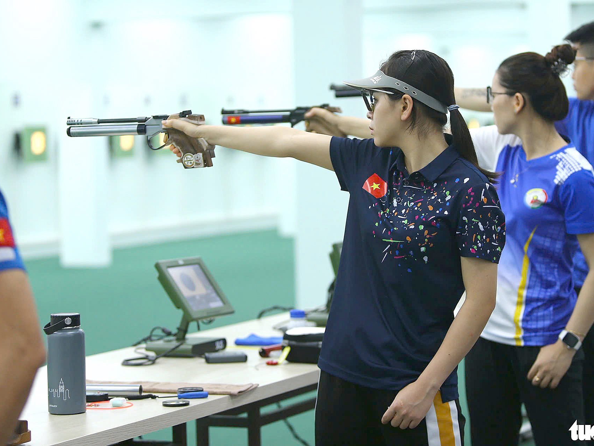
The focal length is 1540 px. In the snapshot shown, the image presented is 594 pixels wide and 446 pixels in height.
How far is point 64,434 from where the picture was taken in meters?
3.61

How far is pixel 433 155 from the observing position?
11.2 feet

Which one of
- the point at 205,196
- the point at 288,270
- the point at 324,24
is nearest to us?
the point at 324,24

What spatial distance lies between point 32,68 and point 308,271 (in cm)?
948

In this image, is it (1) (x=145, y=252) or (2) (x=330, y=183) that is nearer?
(2) (x=330, y=183)

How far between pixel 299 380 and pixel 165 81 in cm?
1876

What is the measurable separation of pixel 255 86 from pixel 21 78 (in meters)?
7.24

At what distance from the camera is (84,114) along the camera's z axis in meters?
18.5

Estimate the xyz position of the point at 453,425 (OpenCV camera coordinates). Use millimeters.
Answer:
(343, 443, 3384)

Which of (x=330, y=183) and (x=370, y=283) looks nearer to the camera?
(x=370, y=283)

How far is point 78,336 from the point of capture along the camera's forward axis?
395cm

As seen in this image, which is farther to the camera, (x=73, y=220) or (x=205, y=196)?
(x=205, y=196)

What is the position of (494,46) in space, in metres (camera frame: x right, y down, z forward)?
(3.78, -3.36, 29.41)

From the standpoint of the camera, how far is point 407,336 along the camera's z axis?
336cm

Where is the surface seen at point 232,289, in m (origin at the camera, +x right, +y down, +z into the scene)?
(-0.66, 0.67, 15.60)

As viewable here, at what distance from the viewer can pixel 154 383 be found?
4473 millimetres

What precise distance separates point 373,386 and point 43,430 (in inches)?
33.8

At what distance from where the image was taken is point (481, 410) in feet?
14.5

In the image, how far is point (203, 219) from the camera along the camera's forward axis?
25.3m

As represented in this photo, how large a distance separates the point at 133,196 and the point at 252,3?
599 cm

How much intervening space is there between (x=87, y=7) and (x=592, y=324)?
51.5 feet

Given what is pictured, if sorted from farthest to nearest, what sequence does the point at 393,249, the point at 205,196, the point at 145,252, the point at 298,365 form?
the point at 205,196 → the point at 145,252 → the point at 298,365 → the point at 393,249

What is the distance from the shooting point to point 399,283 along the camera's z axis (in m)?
3.32
